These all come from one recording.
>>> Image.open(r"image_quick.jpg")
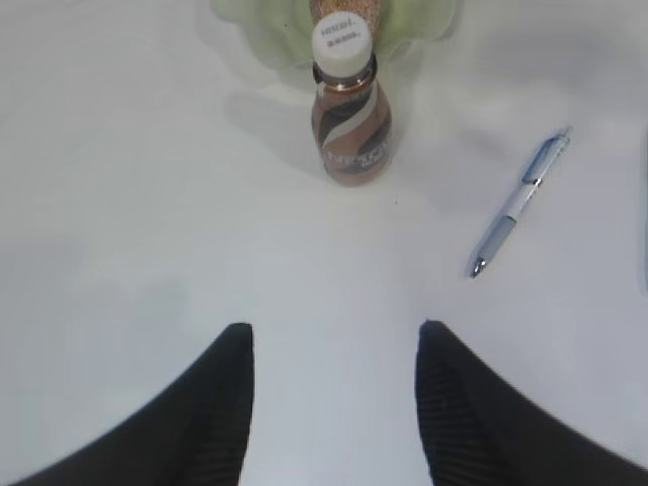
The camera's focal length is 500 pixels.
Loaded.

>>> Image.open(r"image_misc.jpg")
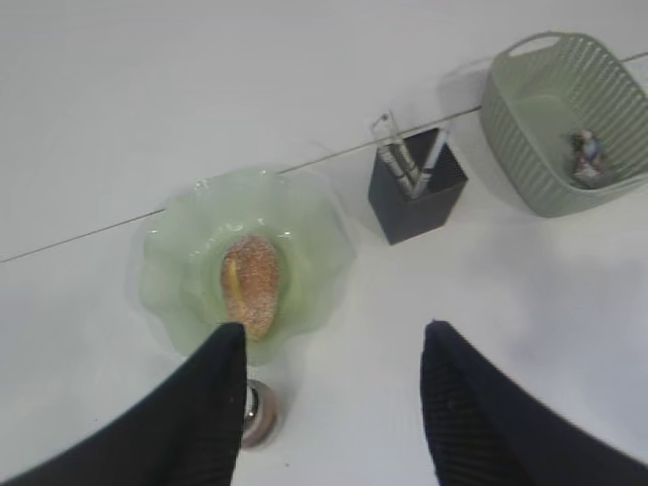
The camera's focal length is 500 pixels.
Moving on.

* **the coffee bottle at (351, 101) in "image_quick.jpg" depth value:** 11.8 in
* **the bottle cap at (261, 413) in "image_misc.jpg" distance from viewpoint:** 15.4 in
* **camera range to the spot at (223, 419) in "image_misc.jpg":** 3.9 in
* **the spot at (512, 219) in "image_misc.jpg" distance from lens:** 23.8 in
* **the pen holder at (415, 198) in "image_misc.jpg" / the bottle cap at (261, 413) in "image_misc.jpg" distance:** 11.1 in
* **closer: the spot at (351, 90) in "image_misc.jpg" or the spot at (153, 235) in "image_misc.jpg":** the spot at (153, 235) in "image_misc.jpg"
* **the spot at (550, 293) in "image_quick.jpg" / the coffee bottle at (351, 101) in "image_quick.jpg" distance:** 8.3 in
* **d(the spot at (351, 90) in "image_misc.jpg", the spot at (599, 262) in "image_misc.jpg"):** 15.0 in
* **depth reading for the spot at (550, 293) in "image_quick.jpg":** 14.7 in
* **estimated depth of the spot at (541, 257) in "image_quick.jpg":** 15.1 in
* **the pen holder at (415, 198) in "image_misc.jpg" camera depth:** 21.6 in
